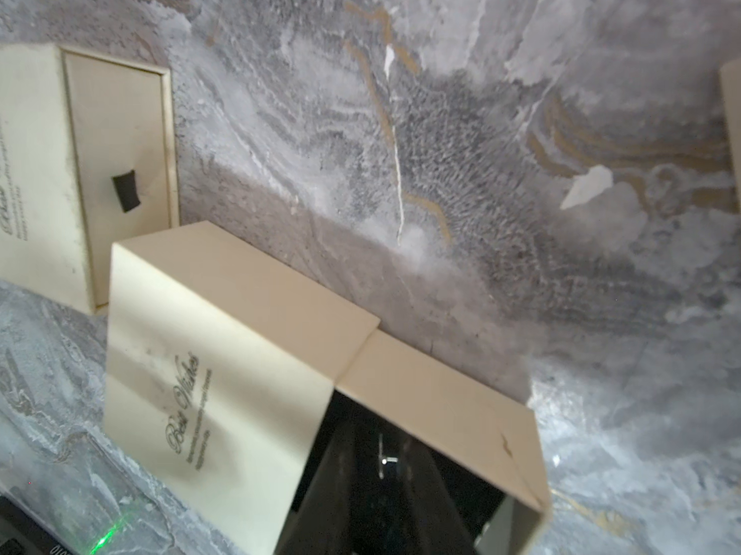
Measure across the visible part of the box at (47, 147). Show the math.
Actual span ~ 7.7 cm
Opposite edges: (42, 44), (55, 300)
Apparent span = sqrt((55 - 42)**2 + (300 - 44)**2) = 256 px
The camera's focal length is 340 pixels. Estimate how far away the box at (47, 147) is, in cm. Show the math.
Distance = focal length * actual span / apparent span = 340 * 7.7 / 256 = 10.2 cm
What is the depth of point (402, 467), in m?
0.069
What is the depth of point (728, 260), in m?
0.080
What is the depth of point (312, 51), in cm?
10.4
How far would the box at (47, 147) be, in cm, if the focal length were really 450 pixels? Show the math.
Distance = focal length * actual span / apparent span = 450 * 7.7 / 256 = 13.5 cm
